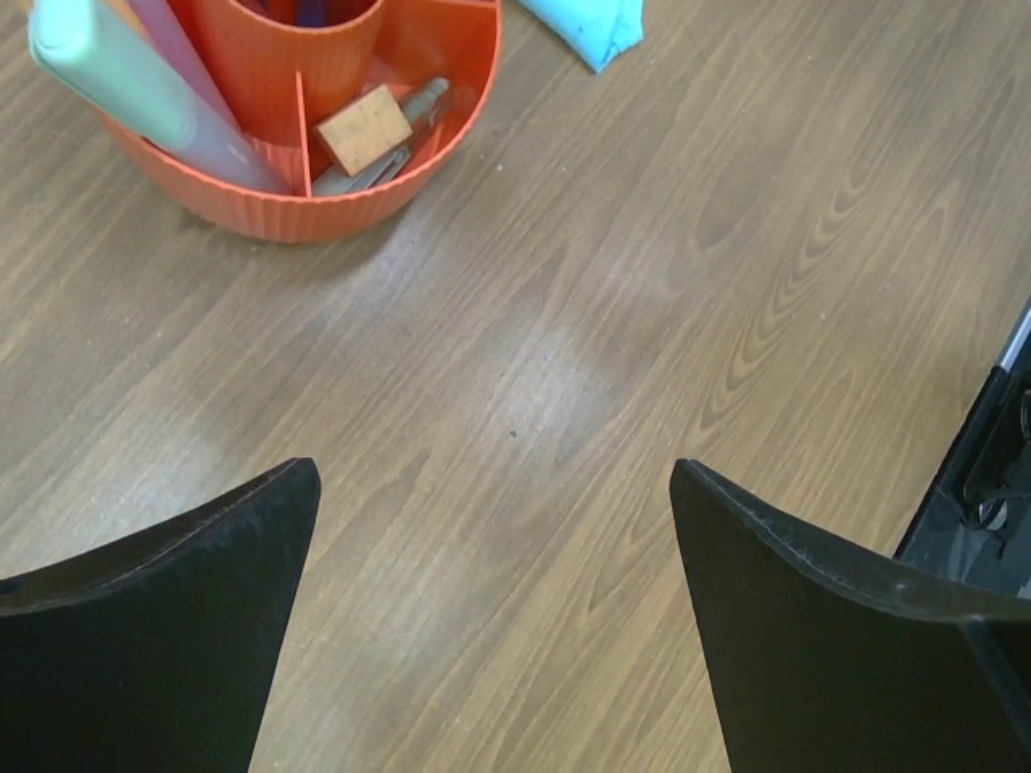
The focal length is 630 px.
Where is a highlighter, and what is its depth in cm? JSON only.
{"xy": [81, 41], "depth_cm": 15.1}
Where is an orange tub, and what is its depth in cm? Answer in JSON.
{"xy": [284, 76], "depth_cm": 20.8}
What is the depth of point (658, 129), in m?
0.37
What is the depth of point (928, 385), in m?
0.46
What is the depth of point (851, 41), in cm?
42.5
